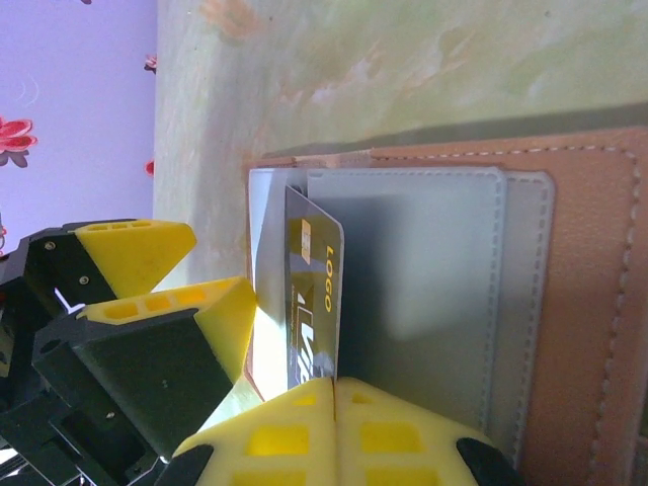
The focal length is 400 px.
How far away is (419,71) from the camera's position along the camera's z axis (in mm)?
94

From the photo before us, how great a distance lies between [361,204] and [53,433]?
13.3 centimetres

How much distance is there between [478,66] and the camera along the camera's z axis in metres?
0.079

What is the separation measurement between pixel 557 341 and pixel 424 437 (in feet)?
0.088

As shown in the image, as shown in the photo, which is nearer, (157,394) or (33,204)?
(157,394)

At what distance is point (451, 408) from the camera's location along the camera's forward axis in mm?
81

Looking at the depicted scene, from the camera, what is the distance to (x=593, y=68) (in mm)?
60

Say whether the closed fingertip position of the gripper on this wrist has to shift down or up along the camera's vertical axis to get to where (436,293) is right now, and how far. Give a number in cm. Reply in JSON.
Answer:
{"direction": "up", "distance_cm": 2.6}

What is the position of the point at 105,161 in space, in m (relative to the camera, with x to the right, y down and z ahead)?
(-0.360, -0.134, 0.637)

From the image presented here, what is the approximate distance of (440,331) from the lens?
0.269 feet

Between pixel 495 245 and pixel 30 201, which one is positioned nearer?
pixel 495 245

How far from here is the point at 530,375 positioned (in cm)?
6.6

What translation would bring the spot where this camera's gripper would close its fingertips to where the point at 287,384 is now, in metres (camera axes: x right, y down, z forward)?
(-0.016, 0.014, 0.049)

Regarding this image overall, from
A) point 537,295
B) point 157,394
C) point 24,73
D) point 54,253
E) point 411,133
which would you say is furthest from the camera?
point 24,73

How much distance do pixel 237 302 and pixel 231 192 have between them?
3.73 inches

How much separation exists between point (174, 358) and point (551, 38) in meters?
0.132

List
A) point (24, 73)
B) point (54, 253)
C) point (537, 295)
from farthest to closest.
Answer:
point (24, 73) → point (54, 253) → point (537, 295)

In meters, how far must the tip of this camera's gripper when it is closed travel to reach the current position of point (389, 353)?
0.017

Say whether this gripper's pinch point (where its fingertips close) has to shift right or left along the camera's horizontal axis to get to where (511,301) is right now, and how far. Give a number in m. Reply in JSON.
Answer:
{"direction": "right", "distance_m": 0.031}

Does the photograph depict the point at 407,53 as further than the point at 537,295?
Yes

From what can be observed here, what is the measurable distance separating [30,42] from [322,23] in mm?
667

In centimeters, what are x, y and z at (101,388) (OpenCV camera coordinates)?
(-7.2, 4.6, 12.4)

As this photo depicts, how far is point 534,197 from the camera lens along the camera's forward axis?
66mm

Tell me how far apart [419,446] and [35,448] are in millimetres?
138

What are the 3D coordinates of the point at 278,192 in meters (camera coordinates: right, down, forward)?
(-0.018, -0.019, 0.146)

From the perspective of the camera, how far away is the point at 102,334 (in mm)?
119

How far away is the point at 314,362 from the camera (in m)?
0.112
